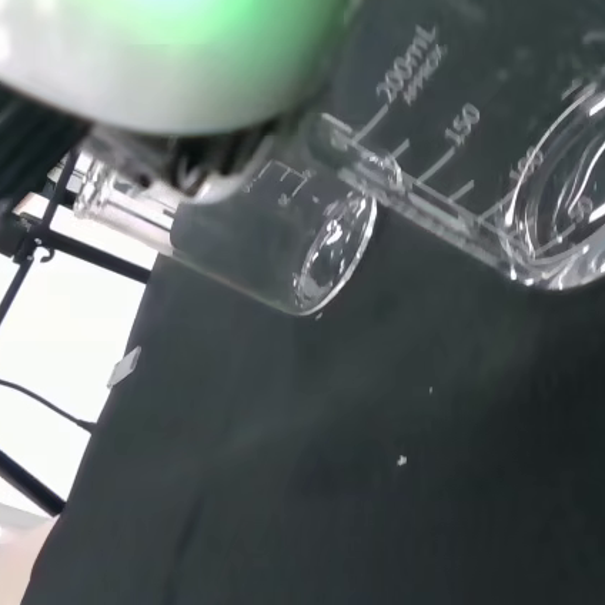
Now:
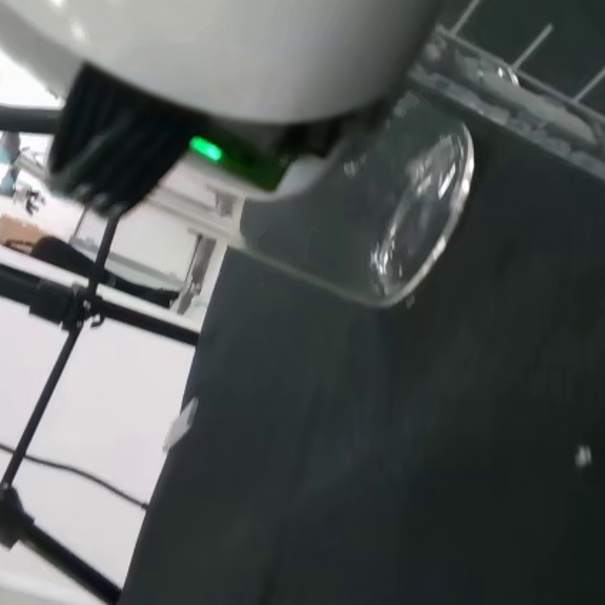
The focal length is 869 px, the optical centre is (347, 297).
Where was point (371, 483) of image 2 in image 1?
[275, 452]
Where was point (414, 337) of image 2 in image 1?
[316, 347]
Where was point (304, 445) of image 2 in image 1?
[229, 412]
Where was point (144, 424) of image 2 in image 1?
[78, 337]
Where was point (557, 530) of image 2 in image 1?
[381, 506]
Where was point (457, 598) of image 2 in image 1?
[319, 541]
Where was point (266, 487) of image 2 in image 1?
[196, 439]
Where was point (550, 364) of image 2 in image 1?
[395, 395]
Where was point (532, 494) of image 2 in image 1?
[372, 480]
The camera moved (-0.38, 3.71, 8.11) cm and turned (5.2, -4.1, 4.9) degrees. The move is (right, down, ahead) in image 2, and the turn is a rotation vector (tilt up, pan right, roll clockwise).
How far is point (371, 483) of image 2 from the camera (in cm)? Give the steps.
Same point in image 1: (275, 452)
Lens distortion: small
With the camera's turn undone = (275, 452) rotated by (-5.2, 4.1, -4.9) degrees = (354, 537)
Shift in y = 537 - 483 = 54 px
Pixels from centre = 537 - 297 = 240 px
Depth = (focal length * move down - pixels from centre * move ahead) / shift = (869 * 3.71 - 240 * 8.11) / 54 = (3223.99 - 1946.4) / 54 = 1277.59 / 54 = 23.7 cm
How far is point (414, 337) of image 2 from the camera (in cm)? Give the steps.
Same point in image 1: (316, 347)
Lens distortion: small
With the camera's turn undone = (316, 347) rotated by (-5.2, 4.1, -4.9) degrees = (386, 427)
Shift in y = 427 - 337 = 90 px
Pixels from centre = 427 - 297 = 130 px
Depth = (focal length * move down - pixels from centre * move ahead) / shift = (869 * 3.71 - 130 * 8.11) / 90 = (3223.99 - 1054.3) / 90 = 2169.69 / 90 = 24.1 cm
